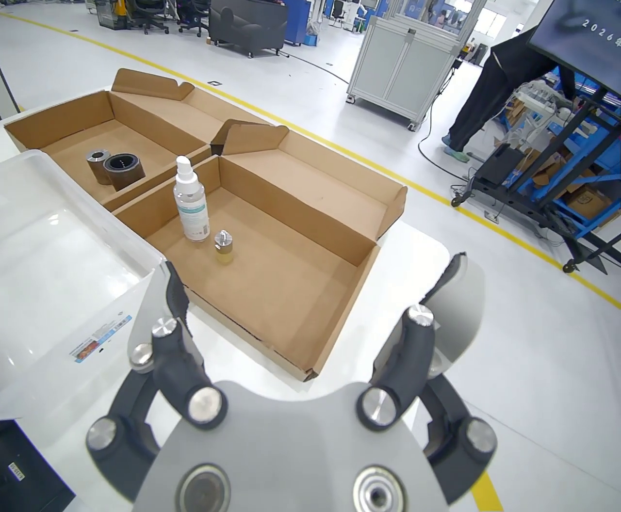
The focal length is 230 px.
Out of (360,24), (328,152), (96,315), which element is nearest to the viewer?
(96,315)

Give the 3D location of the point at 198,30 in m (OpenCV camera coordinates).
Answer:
(-1.615, -3.386, 3.396)

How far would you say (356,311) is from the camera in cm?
36.0

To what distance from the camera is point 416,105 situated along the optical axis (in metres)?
2.260

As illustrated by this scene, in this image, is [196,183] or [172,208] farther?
[172,208]

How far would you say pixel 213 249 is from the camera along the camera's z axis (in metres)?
0.373

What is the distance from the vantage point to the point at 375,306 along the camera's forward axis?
0.372 m

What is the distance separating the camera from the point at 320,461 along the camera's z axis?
48 millimetres

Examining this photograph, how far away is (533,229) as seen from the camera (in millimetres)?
1747

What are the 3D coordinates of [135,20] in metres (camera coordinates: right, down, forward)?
(-2.330, -3.176, 2.932)

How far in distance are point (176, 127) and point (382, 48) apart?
2.511 m

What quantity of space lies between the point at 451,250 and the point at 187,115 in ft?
4.948

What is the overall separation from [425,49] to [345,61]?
2.231 metres

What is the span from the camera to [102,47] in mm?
2381

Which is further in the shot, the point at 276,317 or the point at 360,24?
the point at 360,24

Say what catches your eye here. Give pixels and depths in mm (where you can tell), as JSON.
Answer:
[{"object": "clear plastic bin", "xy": [58, 272]}, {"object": "clear spray bottle", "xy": [191, 203]}, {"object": "small brass-and-silver fitting", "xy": [223, 246], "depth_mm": 333}, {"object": "small metal cylinder", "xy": [96, 166], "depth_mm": 378}]

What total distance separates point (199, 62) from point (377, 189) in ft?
10.040

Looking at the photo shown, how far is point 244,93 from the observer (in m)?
2.189
